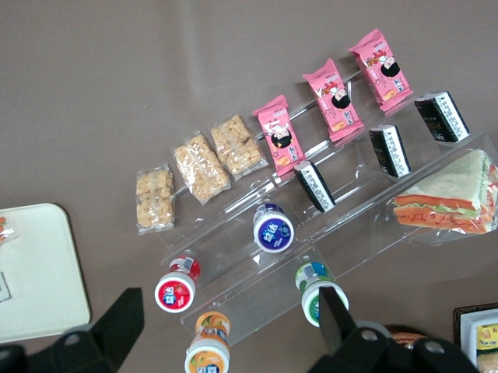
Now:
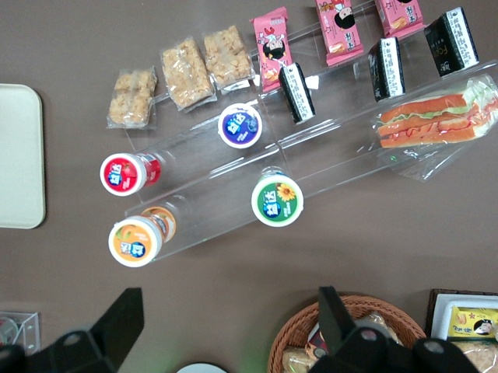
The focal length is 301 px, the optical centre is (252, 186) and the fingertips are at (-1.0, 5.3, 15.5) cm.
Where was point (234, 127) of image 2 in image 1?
[269, 236]
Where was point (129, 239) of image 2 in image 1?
[203, 363]
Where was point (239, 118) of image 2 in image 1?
[272, 228]
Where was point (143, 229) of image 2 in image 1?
[214, 353]
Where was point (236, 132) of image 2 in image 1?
[272, 240]
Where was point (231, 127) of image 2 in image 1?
[266, 236]
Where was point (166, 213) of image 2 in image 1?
[220, 317]
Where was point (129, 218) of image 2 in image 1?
[198, 344]
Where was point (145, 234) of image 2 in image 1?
[217, 356]
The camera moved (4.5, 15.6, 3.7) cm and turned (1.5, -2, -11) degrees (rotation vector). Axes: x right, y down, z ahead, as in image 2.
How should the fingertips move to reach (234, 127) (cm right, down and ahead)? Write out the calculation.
Same point in image 1: (269, 236)
Lens distortion: small
With the camera's turn undone = (269, 236) rotated by (-1.5, 2, 11) degrees = (269, 248)
Disparity in y = 248 - 127 = 121 px
Pixels from centre = 248 - 186 = 62 px
Depth = (focal length * move down - pixels from centre * move ahead) / disparity = (301 * 15.6 - 62 * 3.7) / 121 = (4695.6 - 229.4) / 121 = 4466.2 / 121 = 36.9 cm
Right of the camera = (x - centre x) * depth / focal length = (234 - 252) * 36.9 / 301 = -2.2 cm
Down from the camera = (y - centre y) * depth / focal length = (127 - 186) * 36.9 / 301 = -7.2 cm
From the fingertips = (right, down, depth) - fingertips = (-2.2, -7.2, 36.9) - (-1.0, 5.3, 15.5) = (-1.2, -12.5, 21.4) cm
Between the fingers? no
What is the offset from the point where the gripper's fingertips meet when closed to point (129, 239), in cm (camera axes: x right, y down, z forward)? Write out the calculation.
Same point in image 1: (203, 363)
Lens distortion: small
With the camera's turn undone = (203, 363) rotated by (-1.5, 2, 11) degrees = (179, 361)
Disparity in y = 361 - 239 = 122 px
Pixels from centre = 361 - 186 = 175 px
Depth = (focal length * move down - pixels from centre * move ahead) / disparity = (301 * 15.6 - 175 * 3.7) / 122 = (4695.6 - 647.5) / 122 = 4048.1 / 122 = 33.2 cm
Right of the camera = (x - centre x) * depth / focal length = (129 - 252) * 33.2 / 301 = -13.6 cm
Down from the camera = (y - centre y) * depth / focal length = (239 - 186) * 33.2 / 301 = 5.8 cm
From the fingertips = (right, down, depth) - fingertips = (-13.6, 5.8, 33.2) - (-1.0, 5.3, 15.5) = (-12.6, 0.5, 17.7) cm
Between the fingers? no
